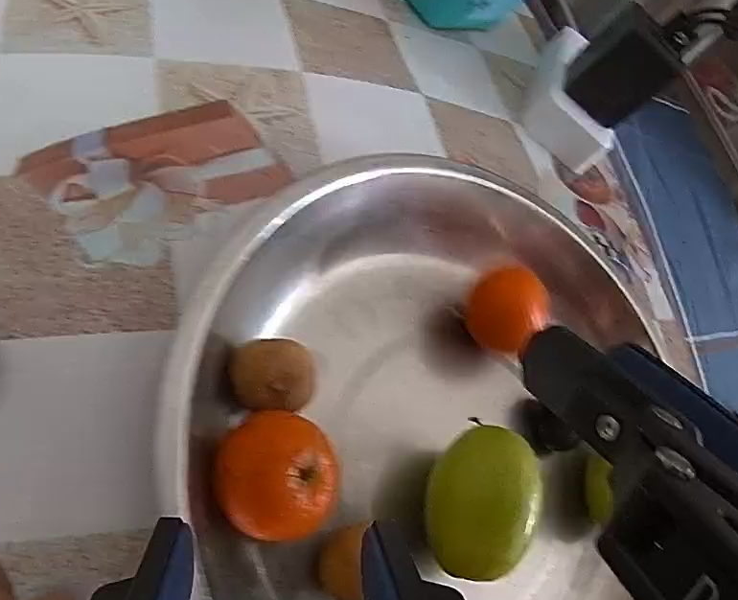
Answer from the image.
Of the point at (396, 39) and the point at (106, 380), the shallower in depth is the point at (106, 380).
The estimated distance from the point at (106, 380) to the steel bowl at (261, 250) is 2.4 in.
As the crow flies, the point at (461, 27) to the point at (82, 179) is 9.8 in.
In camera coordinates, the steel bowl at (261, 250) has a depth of 6.7 in.
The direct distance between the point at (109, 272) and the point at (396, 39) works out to 8.2 in.
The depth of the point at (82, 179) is 7.2 in.
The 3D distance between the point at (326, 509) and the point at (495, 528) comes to 2.1 in.
